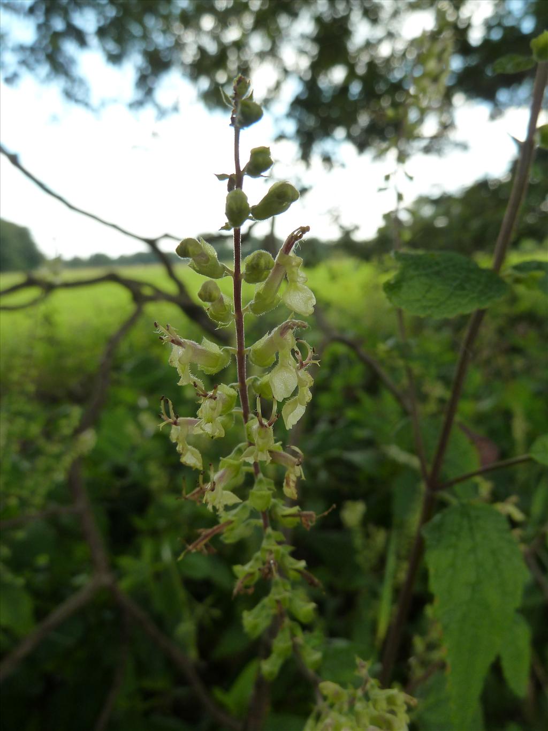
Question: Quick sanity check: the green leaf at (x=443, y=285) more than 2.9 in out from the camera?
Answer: Yes

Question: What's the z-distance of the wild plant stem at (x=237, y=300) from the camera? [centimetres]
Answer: ~10.6 cm

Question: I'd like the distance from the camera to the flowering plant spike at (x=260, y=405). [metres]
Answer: ~0.112 m

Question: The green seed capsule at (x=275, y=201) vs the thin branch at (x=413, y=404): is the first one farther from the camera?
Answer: No

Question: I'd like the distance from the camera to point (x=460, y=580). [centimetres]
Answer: ~14.1 cm

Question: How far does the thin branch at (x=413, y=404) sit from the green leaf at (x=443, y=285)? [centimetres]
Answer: ~4.6 cm

